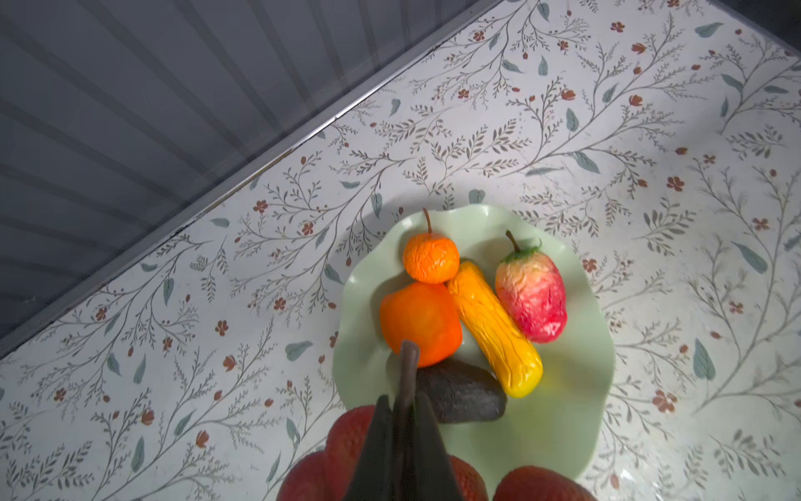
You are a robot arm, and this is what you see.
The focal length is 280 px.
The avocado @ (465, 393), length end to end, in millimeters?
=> approx. 66 mm
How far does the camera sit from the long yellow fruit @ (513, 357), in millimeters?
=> approx. 238 mm
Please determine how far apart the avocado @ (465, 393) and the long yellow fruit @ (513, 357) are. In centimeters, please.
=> approx. 4.9 cm
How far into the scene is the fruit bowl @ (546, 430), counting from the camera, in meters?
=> approx. 0.225 m
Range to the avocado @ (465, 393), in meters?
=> approx. 0.233 m
